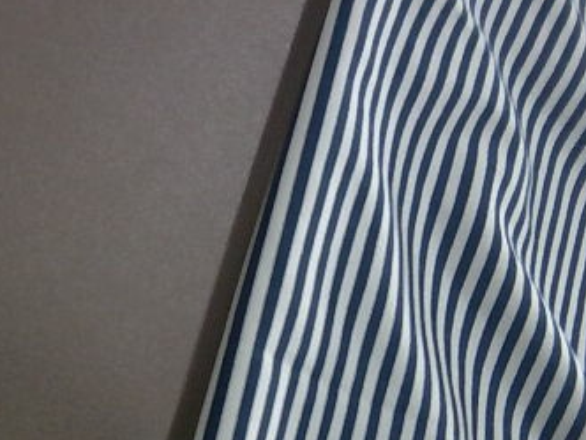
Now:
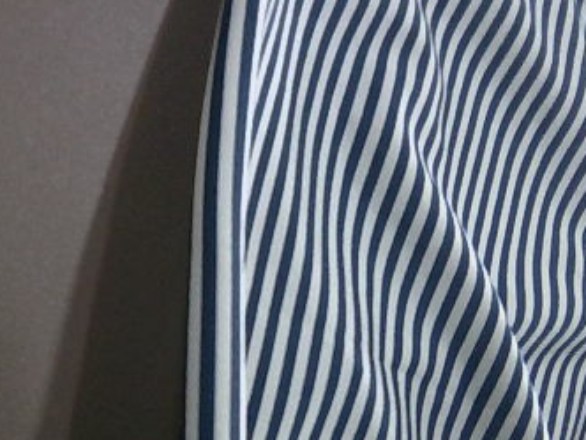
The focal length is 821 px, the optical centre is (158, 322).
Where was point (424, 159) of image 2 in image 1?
[514, 244]
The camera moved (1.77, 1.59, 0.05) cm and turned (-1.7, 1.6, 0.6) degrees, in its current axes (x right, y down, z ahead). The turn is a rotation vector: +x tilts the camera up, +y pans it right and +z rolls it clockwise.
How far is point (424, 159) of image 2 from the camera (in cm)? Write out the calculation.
In image 1: (514, 244)
Lens distortion: small
With the camera's turn undone = (514, 244) rotated by (1.7, -1.6, -0.6) degrees = (487, 217)
Disparity in x = 487 - 424 = 63 px
Pixels from centre = 487 - 158 = 329 px
Depth = (focal length · move right - pixels from centre · move ahead) / disparity = (821 · 1.77 - 329 · 0.05) / 63 = (1453.17 - 16.45) / 63 = 1436.72 / 63 = 22.8 cm
